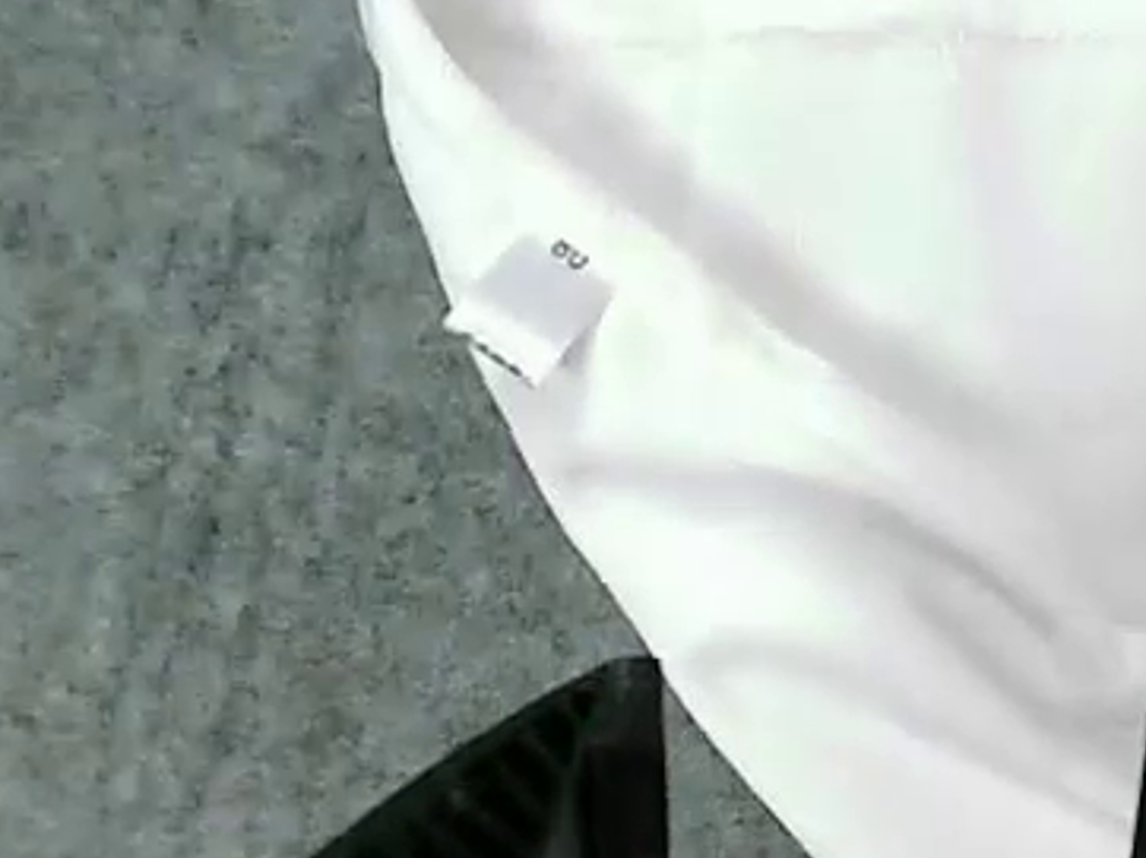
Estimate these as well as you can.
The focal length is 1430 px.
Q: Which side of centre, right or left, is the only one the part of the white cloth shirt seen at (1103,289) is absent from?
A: left
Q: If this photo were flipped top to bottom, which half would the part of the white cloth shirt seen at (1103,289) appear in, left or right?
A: right
